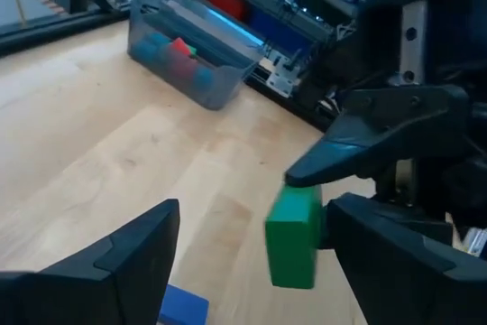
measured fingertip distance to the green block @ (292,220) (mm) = 18
